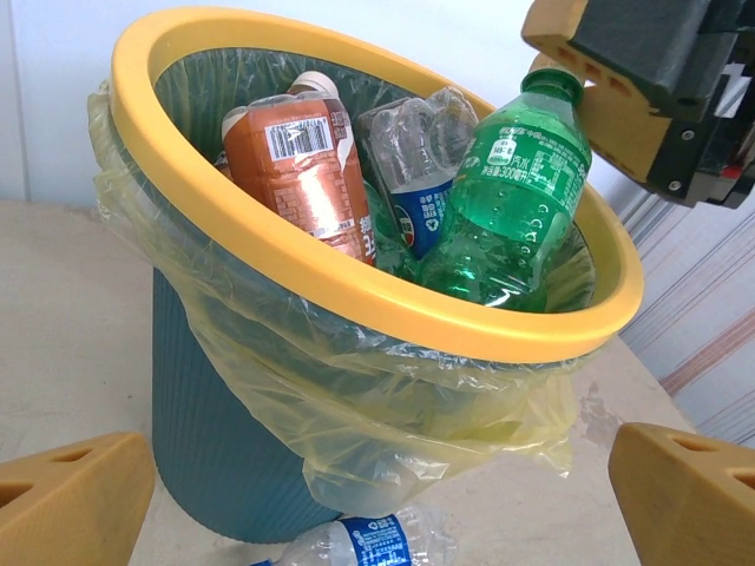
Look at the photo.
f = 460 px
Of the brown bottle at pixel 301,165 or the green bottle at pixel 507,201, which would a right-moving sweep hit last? the green bottle
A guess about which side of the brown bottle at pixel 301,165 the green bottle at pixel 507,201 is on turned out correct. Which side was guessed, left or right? right
